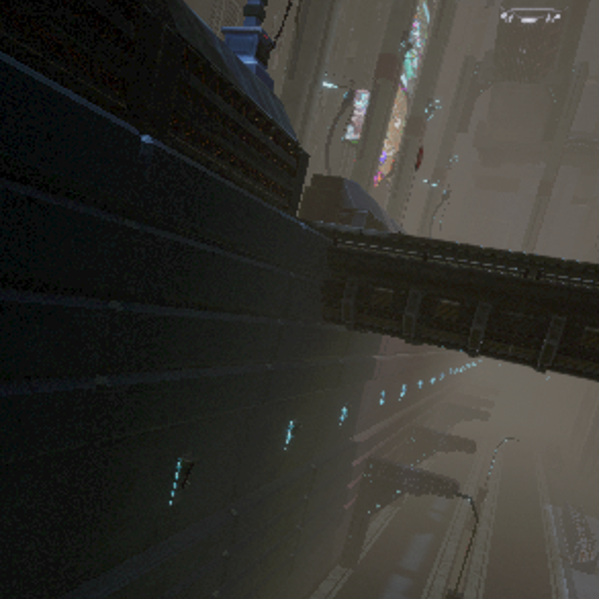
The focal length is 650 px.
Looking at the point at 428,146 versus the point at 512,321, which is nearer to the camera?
the point at 512,321

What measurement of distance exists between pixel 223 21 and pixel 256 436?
20.5 meters

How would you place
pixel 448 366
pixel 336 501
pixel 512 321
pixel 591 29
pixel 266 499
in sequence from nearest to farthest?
1. pixel 512 321
2. pixel 266 499
3. pixel 336 501
4. pixel 448 366
5. pixel 591 29

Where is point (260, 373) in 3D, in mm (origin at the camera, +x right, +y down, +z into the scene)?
(-769, 1447, 12628)

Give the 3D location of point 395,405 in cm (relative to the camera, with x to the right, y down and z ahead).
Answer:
(449, 526, 3239)

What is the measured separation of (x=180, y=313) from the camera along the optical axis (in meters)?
9.08

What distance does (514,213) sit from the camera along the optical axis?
7511cm

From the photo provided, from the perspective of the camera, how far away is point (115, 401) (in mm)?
7793

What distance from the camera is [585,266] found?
12.7 m

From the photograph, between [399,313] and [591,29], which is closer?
[399,313]

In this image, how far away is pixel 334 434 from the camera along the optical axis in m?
21.1

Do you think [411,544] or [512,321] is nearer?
[512,321]

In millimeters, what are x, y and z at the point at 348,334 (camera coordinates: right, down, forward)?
(1272, 1057, 18732)

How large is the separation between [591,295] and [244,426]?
684 centimetres

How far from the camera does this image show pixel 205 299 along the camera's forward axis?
9.67 metres

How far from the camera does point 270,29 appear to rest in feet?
121

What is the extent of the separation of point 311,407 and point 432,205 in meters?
39.4

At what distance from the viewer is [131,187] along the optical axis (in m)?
7.35

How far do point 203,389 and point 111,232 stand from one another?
3836mm

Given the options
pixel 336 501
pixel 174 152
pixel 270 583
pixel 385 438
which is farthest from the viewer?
pixel 385 438

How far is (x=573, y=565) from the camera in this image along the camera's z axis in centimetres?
3501

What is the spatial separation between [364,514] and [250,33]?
20169 mm

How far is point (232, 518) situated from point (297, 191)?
671 cm
